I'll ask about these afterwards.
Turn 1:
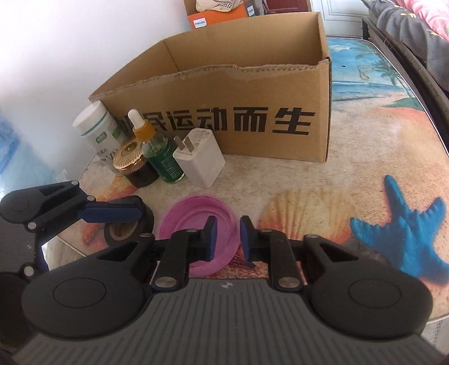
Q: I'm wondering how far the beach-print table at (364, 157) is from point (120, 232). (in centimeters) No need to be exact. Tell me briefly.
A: 28 cm
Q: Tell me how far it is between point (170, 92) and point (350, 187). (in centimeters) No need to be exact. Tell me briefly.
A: About 19 cm.
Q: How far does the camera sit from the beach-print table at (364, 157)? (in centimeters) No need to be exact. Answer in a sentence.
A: That's 19 cm.
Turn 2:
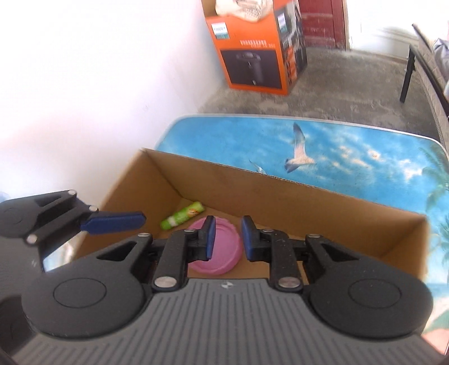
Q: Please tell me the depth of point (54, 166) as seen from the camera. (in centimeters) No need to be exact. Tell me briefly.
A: 60 cm from the camera.
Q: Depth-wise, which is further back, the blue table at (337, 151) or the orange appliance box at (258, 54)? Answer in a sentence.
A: The orange appliance box is farther.
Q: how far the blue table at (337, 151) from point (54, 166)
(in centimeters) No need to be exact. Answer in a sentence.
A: It comes to 88 cm.
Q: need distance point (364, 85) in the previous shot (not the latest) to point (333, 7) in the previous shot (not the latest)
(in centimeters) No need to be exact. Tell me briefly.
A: roughly 174 cm
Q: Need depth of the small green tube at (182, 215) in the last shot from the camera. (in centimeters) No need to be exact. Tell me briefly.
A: Looks like 29 cm.
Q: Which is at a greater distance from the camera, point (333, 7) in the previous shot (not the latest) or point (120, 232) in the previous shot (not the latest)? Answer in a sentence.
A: Point (333, 7) in the previous shot (not the latest) is further.
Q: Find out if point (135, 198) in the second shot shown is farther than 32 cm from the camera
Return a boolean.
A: false
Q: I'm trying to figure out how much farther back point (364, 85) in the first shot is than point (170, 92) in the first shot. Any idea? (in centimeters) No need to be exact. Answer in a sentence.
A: I'd say 7 cm.
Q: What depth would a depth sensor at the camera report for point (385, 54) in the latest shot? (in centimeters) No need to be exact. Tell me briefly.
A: Close to 111 cm.
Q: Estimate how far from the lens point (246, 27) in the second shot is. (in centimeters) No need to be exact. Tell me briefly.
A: Maybe 88 cm.
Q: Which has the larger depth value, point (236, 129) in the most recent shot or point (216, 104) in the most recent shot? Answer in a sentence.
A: Point (216, 104) in the most recent shot is farther.
